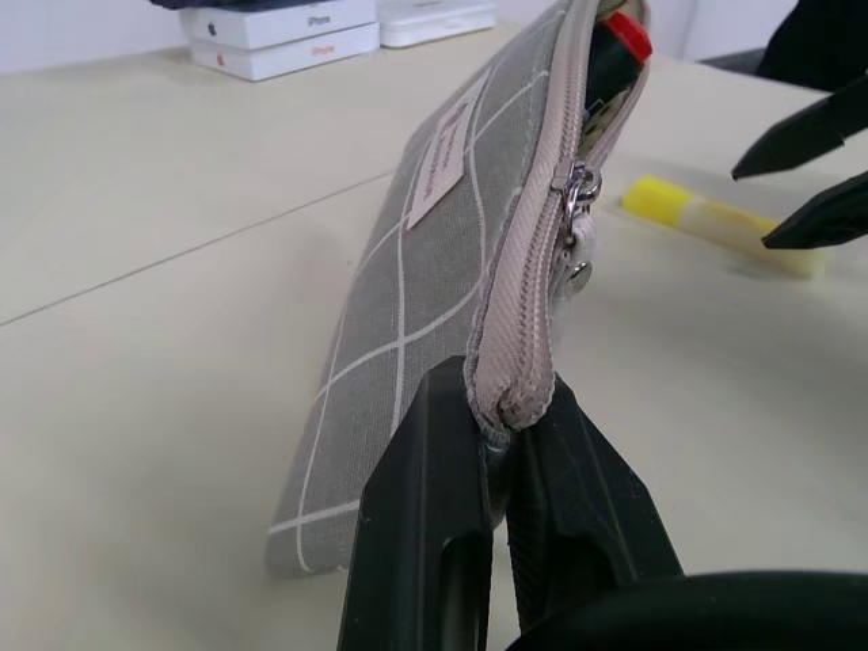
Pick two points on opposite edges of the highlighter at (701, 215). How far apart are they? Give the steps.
Real span: about 10.8 cm
Edge pixels: (631, 188), (824, 264)
Span in the image = sqrt((824 - 631)^2 + (264 - 188)^2) = 207 px
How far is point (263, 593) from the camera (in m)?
0.14
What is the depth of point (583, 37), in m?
0.12
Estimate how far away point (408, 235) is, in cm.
15.6
